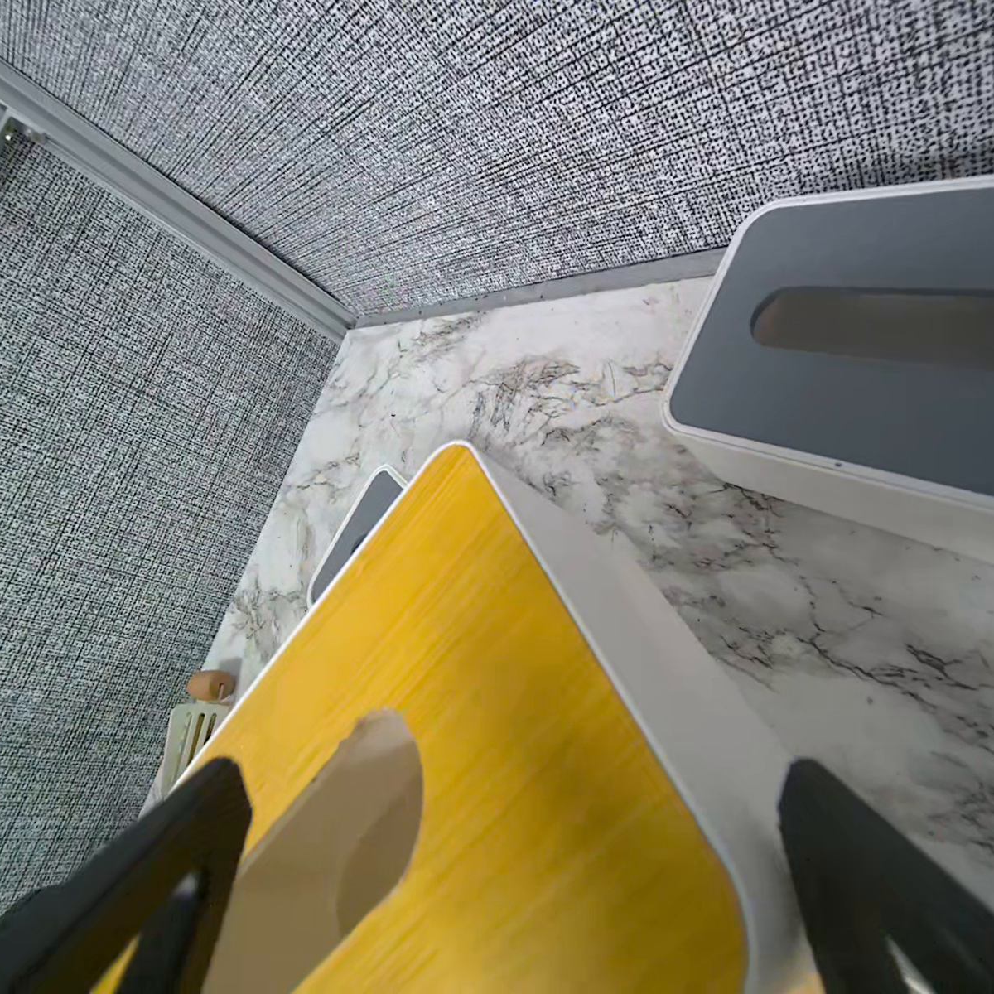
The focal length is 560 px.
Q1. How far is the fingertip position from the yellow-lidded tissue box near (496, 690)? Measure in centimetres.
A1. 2.8

